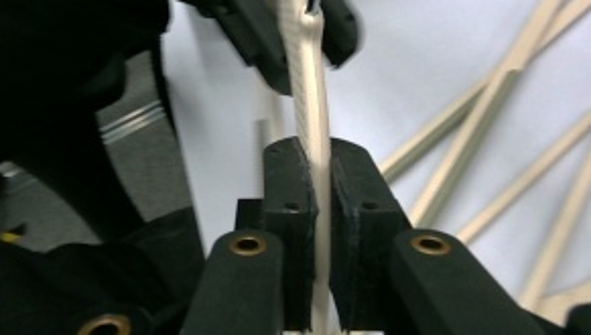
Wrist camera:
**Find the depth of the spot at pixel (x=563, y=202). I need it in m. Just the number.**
0.213

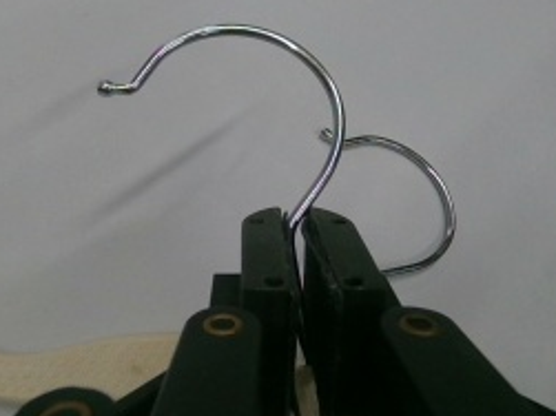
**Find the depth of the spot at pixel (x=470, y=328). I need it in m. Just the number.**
0.144

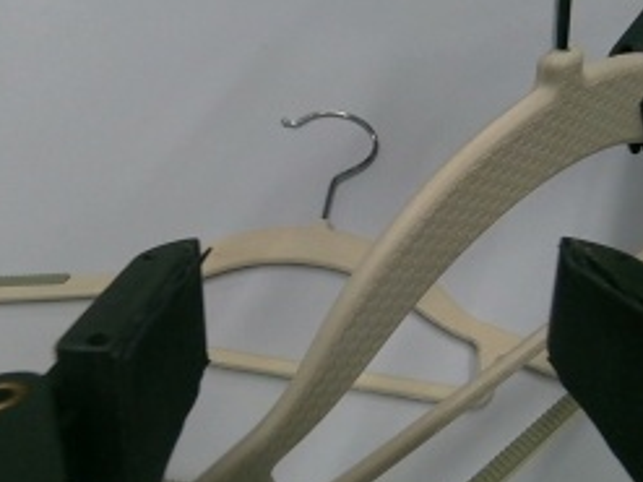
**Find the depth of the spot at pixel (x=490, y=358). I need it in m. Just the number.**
0.218

